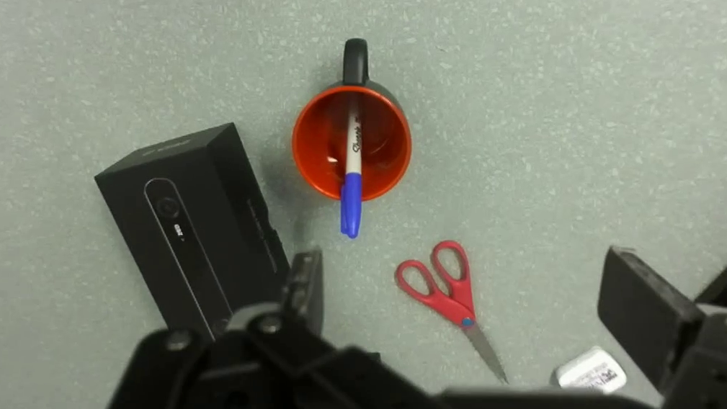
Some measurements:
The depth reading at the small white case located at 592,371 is 0.53 meters.
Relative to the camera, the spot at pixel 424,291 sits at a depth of 0.53 meters.
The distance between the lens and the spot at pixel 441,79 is 0.45 meters.
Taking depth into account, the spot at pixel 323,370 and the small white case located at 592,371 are 0.52 meters apart.
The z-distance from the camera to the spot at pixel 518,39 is 0.43 meters.
